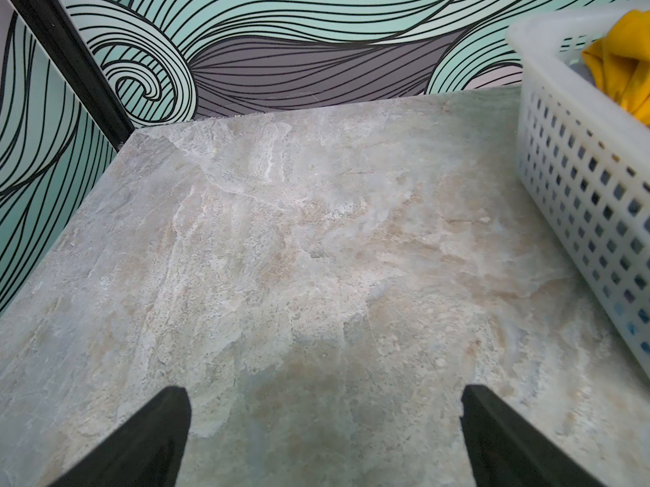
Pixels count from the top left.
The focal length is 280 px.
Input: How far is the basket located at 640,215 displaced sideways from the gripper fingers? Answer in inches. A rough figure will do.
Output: Best guess: 5 in right.
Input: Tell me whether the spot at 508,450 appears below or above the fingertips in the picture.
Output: In the picture, the spot at 508,450 is below the fingertips.
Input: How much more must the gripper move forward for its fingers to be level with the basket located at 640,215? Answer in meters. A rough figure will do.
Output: The basket located at 640,215: 0.05 m.
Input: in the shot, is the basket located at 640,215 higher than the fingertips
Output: Yes.
